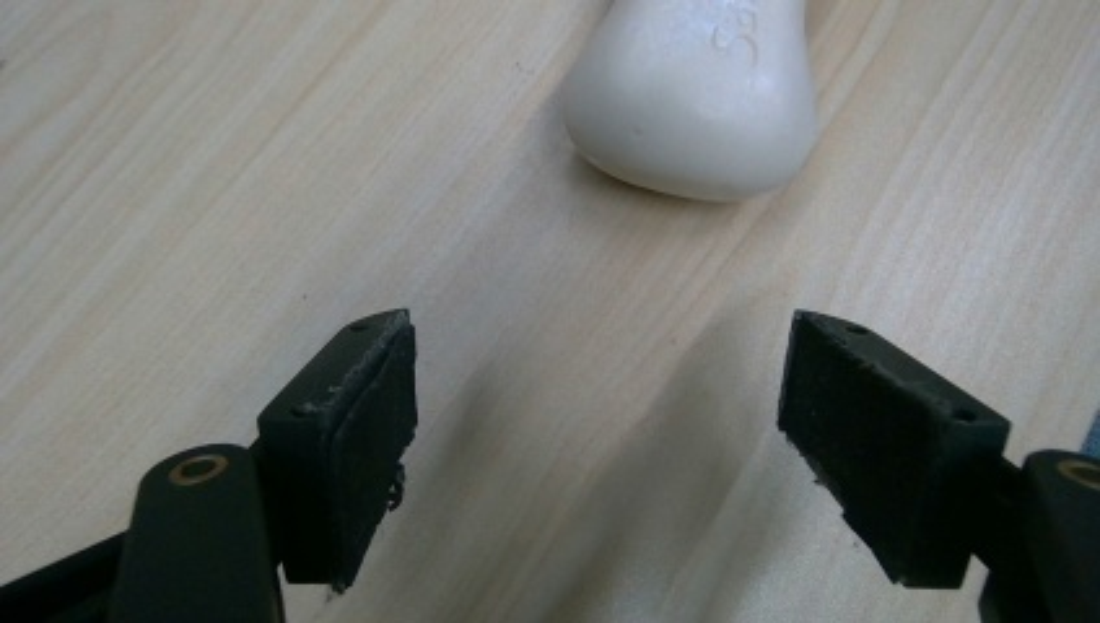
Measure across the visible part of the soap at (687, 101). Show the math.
Actual span: about 5.2 cm
Endpoints: (559, 101), (815, 101)
Span in the image = 815 - 559 = 256 px
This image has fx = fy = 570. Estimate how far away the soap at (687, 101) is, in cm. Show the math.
Distance = focal length * actual span / span in the image = 570 * 5.2 / 256 = 11.6 cm
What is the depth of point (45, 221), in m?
0.138
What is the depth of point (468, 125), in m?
0.140
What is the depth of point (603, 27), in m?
0.116
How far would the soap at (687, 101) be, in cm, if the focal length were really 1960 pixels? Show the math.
Distance = focal length * actual span / span in the image = 1960 * 5.2 / 256 = 39.8 cm
